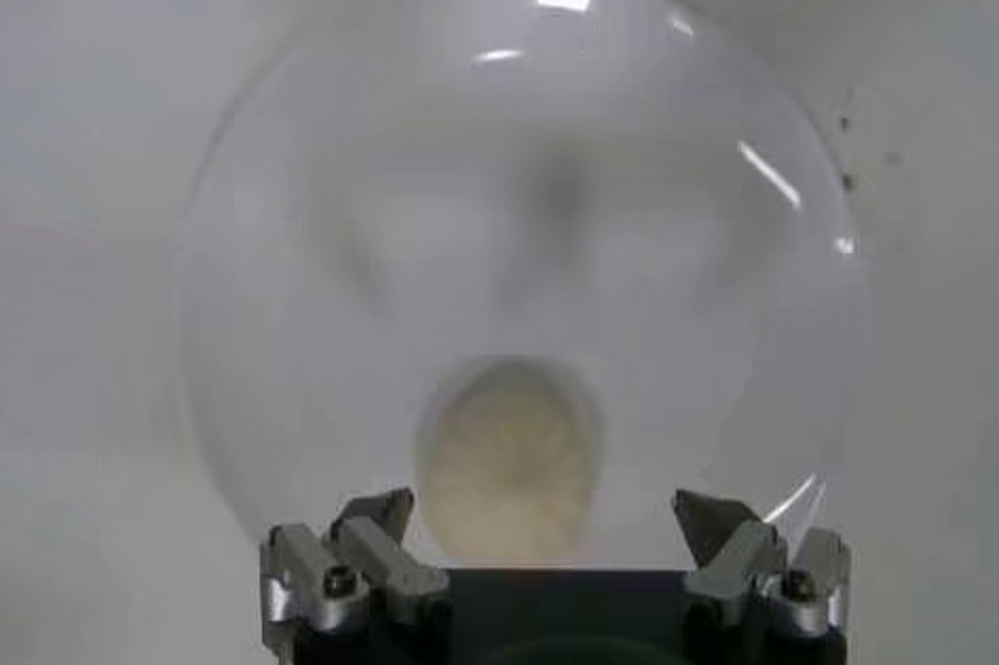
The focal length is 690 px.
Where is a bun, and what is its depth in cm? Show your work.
Position in the image: (505, 457)
Edge pixels: (419, 460), (598, 460)
Apparent span = 598 − 419 = 179 px
Real span ≈ 8.5 cm
Distance from the camera = focal length × real span / apparent span = 690 × 8.5 / 179 = 32.8 cm
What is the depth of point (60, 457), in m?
0.308
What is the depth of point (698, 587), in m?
0.150
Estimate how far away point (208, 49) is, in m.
0.316
